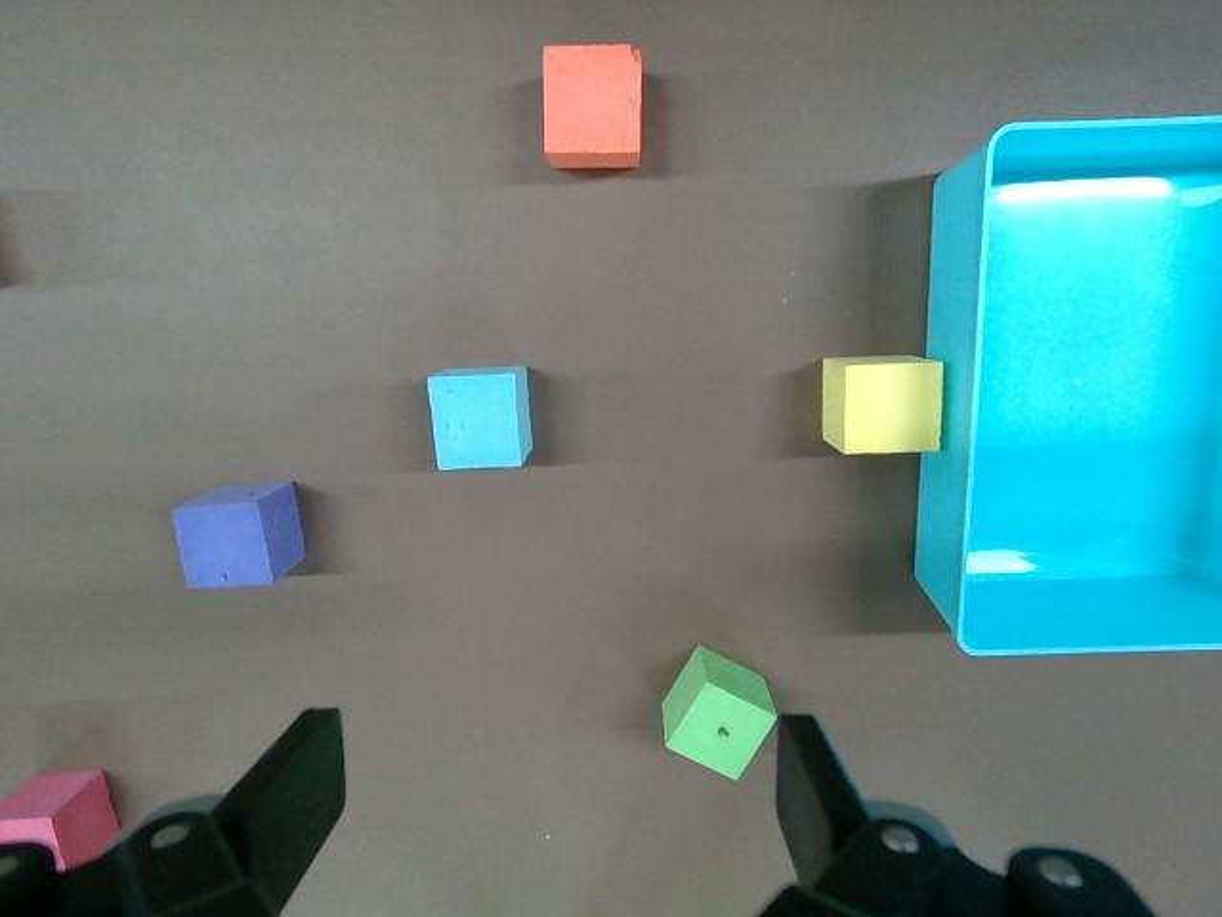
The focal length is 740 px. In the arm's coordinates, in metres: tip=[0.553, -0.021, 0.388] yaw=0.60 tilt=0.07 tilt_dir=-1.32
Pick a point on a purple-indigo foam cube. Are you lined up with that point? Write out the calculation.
Purple-indigo foam cube: at (239, 533)
Spot straight below the gripper: (609, 444)
Error right in the picture ≈ -0.252 m
Error up in the picture ≈ -0.051 m
Picture right, in the arm's axes = (cos(yaw), sin(yaw)) = (cos(0.60), sin(0.60)) = (0.825, 0.565)
Picture up, in the arm's axes = (-sin(yaw), cos(yaw)) = (-0.565, 0.825)
Move = error right * picture right + error up * picture up = -0.252 * (0.825, 0.565) + (-0.051) * (-0.565, 0.825) = (-0.179, -0.184) m
Target = tip + move = (0.553, -0.021) + (-0.179, -0.184) = (0.374, -0.205) m
Distance to move = sqrt((-0.179)^2 + (-0.184)^2) = 0.257 m
Lined up (within 0.02 m)? 0.257 >= 0.02, so no
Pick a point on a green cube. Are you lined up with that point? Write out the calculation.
Green cube: at (718, 715)
Spot straight below the gripper: (609, 444)
Error right in the picture ≈ 0.078 m
Error up in the picture ≈ -0.188 m
Picture right, in the arm's axes = (cos(yaw), sin(yaw)) = (cos(0.60), sin(0.60)) = (0.825, 0.565)
Picture up, in the arm's axes = (-sin(yaw), cos(yaw)) = (-0.565, 0.825)
Move = error right * picture right + error up * picture up = 0.078 * (0.825, 0.565) + (-0.188) * (-0.565, 0.825) = (0.171, -0.111) m
Target = tip + move = (0.553, -0.021) + (0.171, -0.111) = (0.724, -0.132) m
Distance to move = sqrt(0.171^2 + (-0.111)^2) = 0.204 m
Lined up (within 0.02 m)? 0.204 >= 0.02, so no
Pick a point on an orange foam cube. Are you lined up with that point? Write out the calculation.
Orange foam cube: at (592, 81)
Spot straight below the gripper: (609, 444)
Error right in the picture ≈ -0.005 m
Error up in the picture ≈ 0.231 m
Picture right, in the arm's axes = (cos(yaw), sin(yaw)) = (cos(0.60), sin(0.60)) = (0.825, 0.565)
Picture up, in the arm's axes = (-sin(yaw), cos(yaw)) = (-0.565, 0.825)
Move = error right * picture right + error up * picture up = -0.005 * (0.825, 0.565) + 0.231 * (-0.565, 0.825) = (-0.135, 0.188) m
Target = tip + move = (0.553, -0.021) + (-0.135, 0.188) = (0.418, 0.167) m
Distance to move = sqrt((-0.135)^2 + 0.188^2) = 0.231 m
Lined up (within 0.02 m)? 0.231 >= 0.02, so no
